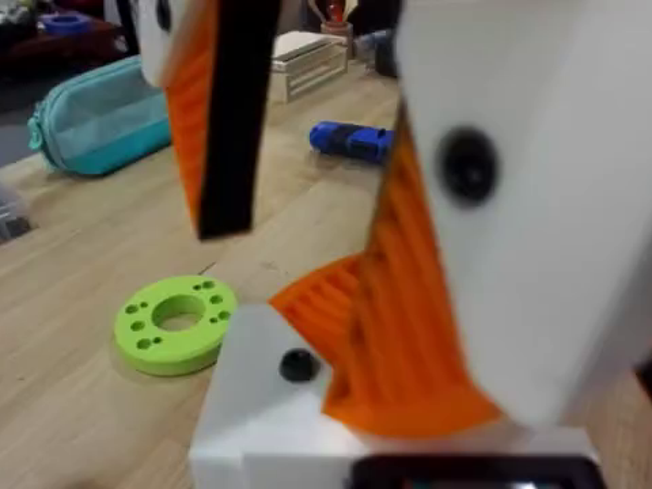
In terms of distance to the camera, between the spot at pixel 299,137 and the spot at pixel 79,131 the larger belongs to the spot at pixel 299,137.
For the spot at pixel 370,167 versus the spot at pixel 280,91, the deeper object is the spot at pixel 280,91.
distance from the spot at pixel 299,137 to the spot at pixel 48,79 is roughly 2787 millimeters
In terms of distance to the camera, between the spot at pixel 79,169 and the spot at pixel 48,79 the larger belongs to the spot at pixel 48,79.
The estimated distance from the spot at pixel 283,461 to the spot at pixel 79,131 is 539 millimeters.
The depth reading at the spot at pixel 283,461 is 108 millimeters.
